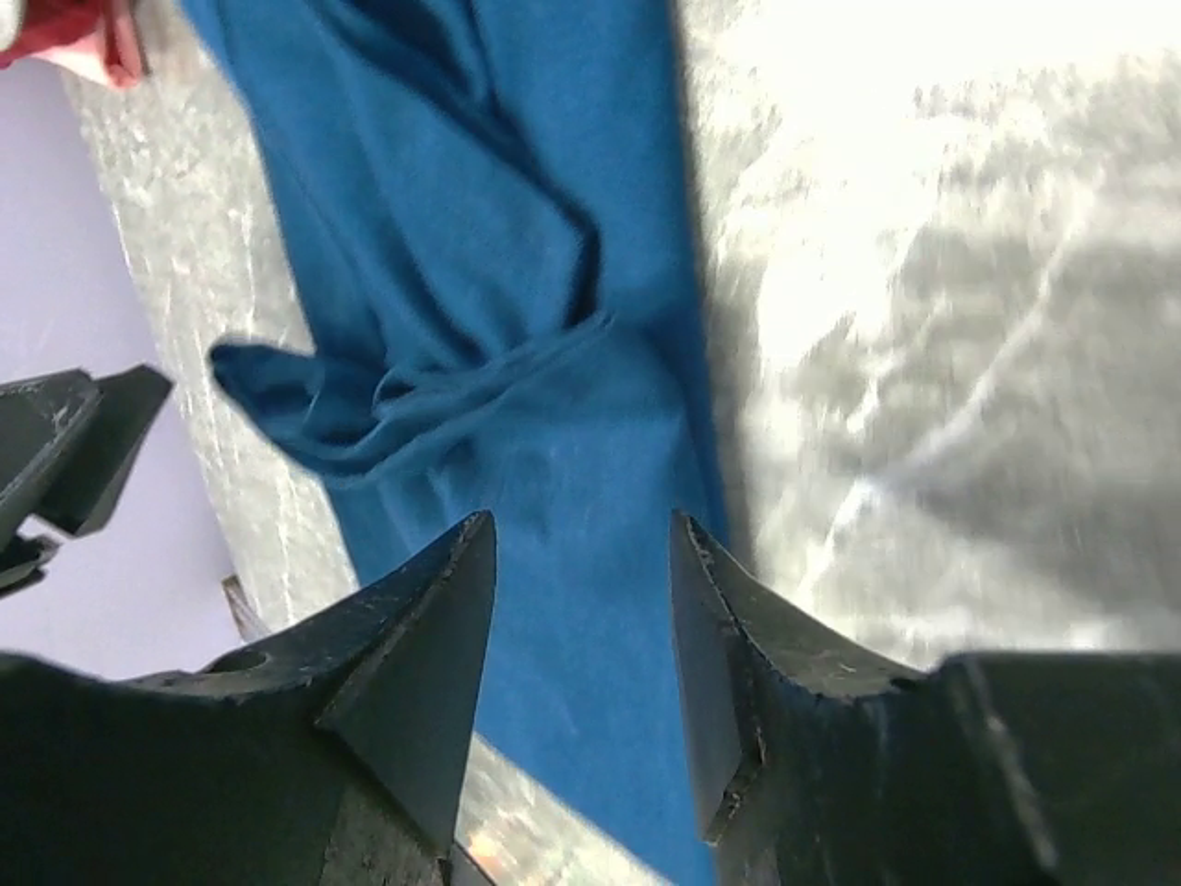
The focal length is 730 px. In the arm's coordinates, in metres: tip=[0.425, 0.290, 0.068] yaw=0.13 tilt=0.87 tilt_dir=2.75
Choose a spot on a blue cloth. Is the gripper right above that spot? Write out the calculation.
Blue cloth: at (473, 157)
Spot straight below the gripper: (717, 455)
Gap right in the picture ≈ -0.067 m
Gap up in the picture ≈ 0.064 m
Picture right, in the arm's axes = (cos(yaw), sin(yaw)) = (cos(0.13), sin(0.13)) = (0.992, 0.130)
Picture up, in the arm's axes = (-sin(yaw), cos(yaw)) = (-0.130, 0.992)
Move = gap right · picture right + gap up · picture up = -0.067 · (0.992, 0.130) + 0.064 · (-0.130, 0.992) = (-0.075, 0.055) m
Goal = tip + move = (0.425, 0.290) + (-0.075, 0.055) = (0.350, 0.345) m
Length of the move = √((-0.075)² + 0.055²) = 0.093 m
Lined up (within 0.02 m)? 0.093 ≥ 0.02, so no
